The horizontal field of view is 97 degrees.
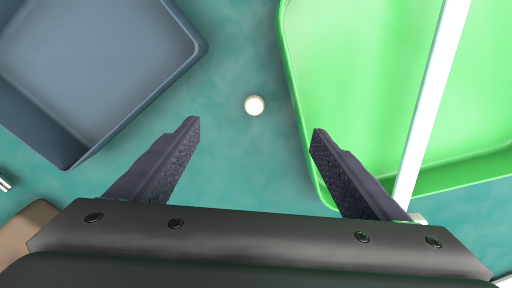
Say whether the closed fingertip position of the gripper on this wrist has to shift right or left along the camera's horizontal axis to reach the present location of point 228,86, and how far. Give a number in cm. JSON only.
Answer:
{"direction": "left", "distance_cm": 3.5}

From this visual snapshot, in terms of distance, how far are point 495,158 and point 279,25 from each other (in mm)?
339

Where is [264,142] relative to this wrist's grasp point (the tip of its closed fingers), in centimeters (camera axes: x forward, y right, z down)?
(10.9, 1.2, 0.6)

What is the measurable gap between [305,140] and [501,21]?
0.840ft

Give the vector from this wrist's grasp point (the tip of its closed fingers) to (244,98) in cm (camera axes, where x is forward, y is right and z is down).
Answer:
(8.4, -1.5, -5.0)

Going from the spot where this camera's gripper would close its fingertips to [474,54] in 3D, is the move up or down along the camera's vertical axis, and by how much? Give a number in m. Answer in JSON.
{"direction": "up", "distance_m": 0.097}

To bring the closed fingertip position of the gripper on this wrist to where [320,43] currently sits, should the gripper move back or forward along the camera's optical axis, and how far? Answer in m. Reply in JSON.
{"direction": "forward", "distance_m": 0.055}

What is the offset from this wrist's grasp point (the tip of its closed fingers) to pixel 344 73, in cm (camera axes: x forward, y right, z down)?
(6.8, 10.7, -7.7)

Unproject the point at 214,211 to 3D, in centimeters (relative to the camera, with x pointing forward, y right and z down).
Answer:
(7.6, -1.4, 2.3)

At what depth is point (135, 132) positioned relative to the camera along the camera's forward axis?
30.9cm

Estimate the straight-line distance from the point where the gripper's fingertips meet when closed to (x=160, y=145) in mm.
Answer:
91

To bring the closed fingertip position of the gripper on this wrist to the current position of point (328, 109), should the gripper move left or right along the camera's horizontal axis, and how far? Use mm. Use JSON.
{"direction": "right", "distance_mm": 93}

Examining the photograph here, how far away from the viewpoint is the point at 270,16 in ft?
0.840

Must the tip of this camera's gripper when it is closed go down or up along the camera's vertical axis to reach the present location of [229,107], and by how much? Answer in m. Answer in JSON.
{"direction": "up", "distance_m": 0.039}

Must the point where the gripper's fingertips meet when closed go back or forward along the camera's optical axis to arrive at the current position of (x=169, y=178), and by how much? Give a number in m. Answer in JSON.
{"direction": "back", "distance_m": 0.080}

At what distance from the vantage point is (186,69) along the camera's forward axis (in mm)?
253

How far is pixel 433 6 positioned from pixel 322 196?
246mm

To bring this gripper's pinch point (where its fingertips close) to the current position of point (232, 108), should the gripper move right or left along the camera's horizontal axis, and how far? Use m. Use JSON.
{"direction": "left", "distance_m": 0.031}

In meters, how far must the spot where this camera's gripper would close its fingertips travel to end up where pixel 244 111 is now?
0.098

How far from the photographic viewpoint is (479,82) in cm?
28.2
